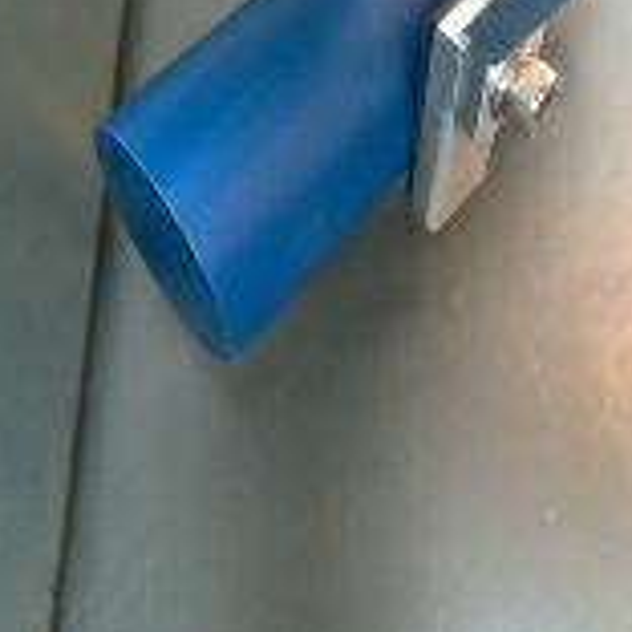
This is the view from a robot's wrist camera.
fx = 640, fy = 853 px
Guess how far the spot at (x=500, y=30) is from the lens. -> Roughly 11.7 centimetres
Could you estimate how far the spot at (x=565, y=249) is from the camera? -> Roughly 15.6 centimetres
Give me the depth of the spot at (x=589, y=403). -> Roughly 13.9 centimetres
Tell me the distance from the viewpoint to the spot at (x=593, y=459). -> Roughly 13.4 centimetres
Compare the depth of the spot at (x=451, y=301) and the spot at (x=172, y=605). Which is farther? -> The spot at (x=451, y=301)
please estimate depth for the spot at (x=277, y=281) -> Roughly 12.5 centimetres
